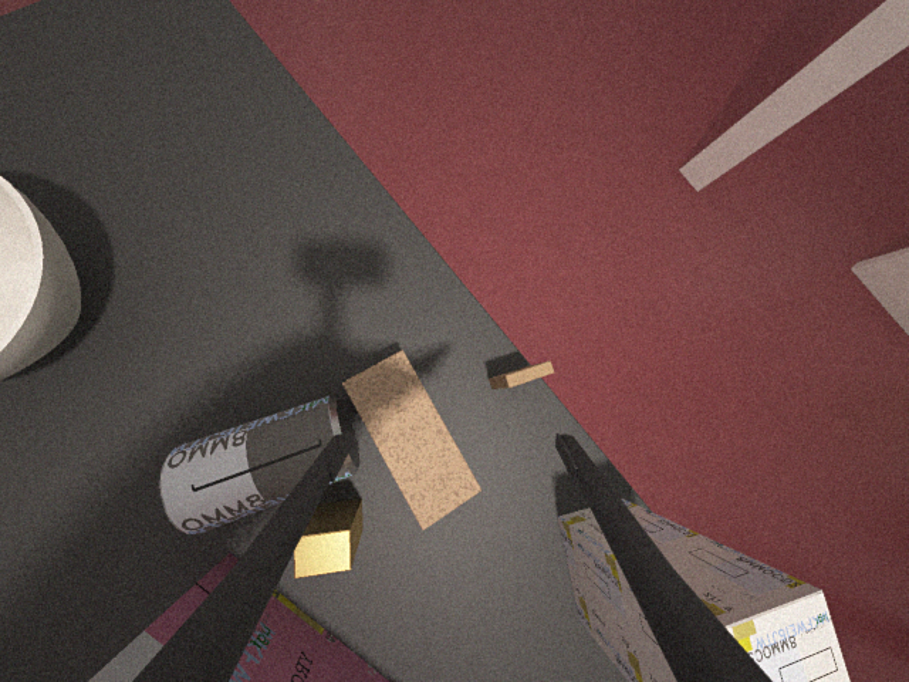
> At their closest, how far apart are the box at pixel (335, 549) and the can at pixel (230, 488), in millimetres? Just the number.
18
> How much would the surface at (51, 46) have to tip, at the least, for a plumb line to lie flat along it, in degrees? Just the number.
90
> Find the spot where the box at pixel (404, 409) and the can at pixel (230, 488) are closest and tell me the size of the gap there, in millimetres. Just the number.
10
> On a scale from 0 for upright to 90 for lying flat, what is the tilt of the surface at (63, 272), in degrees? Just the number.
22
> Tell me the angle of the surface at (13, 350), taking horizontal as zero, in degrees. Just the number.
77
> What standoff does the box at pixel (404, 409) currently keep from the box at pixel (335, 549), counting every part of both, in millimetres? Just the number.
38
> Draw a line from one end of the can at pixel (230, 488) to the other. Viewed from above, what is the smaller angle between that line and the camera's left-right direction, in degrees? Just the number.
19
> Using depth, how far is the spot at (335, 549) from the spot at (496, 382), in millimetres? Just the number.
177
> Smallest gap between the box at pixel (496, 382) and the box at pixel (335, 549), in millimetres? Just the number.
154
